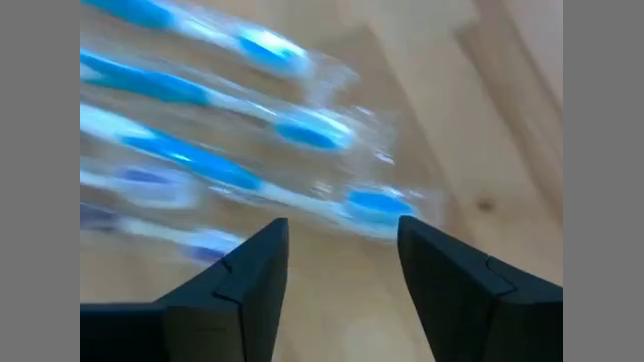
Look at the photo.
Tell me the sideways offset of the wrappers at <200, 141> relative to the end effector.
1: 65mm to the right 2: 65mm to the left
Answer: 2
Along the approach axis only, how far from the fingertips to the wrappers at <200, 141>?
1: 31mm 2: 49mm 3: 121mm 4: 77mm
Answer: 2
